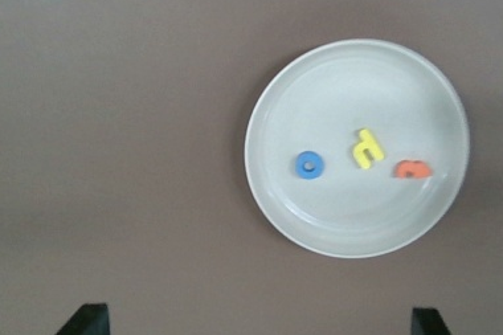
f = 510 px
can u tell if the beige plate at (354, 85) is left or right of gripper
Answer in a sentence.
To grasp the beige plate at (354, 85), the jaws have to slide right.
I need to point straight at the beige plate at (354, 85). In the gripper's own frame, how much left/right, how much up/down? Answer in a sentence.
To line the gripper up with the beige plate at (354, 85) in its own frame, it should move 6.3 cm to the right and 6.7 cm up.
